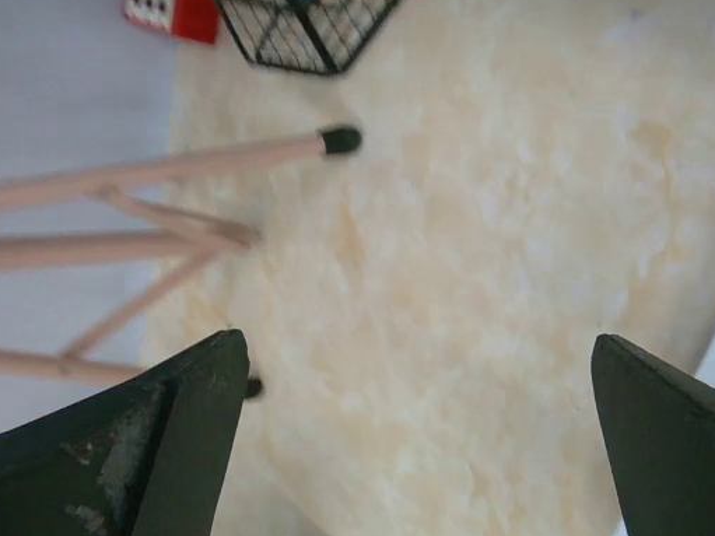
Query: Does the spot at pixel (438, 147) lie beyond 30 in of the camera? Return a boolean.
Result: false
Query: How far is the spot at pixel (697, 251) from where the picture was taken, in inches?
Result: 10.1 in
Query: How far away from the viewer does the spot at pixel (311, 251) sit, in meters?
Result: 0.441 m
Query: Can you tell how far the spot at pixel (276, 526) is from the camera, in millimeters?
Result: 498 mm
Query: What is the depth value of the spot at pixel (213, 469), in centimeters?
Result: 13.1 cm
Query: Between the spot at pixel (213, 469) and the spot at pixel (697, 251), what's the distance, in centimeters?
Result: 22.6 cm
